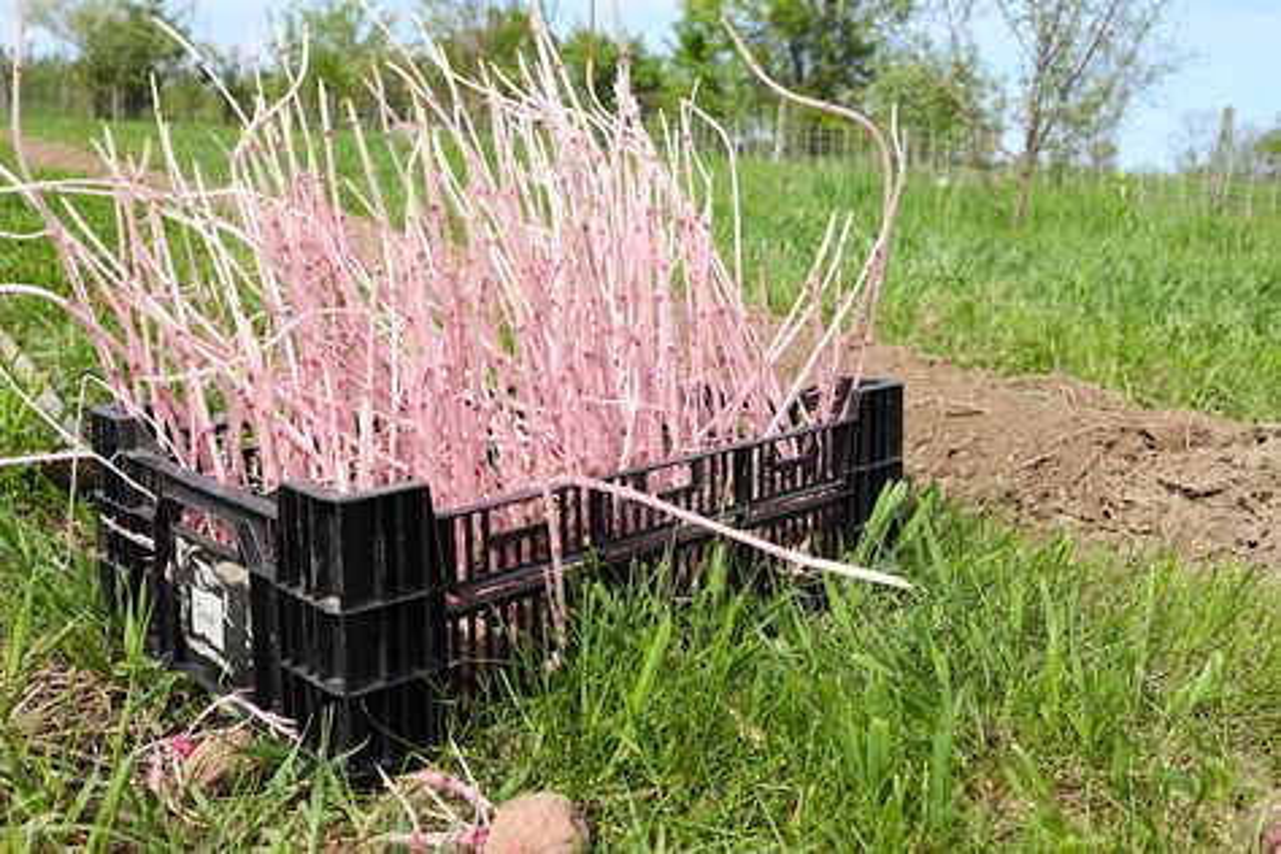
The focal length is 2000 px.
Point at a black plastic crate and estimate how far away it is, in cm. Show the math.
Position in the image: (433, 568)
Edges: (109, 601), (895, 479)
Size in the image = √((895 − 109)² + (601 − 479)²) = 795 px
Physical size ≈ 62.0 cm
Depth = focal length × physical size ÷ size in the image = 2000 × 62.0 ÷ 795 = 156.0 cm
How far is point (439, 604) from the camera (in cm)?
152.0
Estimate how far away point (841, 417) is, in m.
1.70
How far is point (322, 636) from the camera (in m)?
1.51
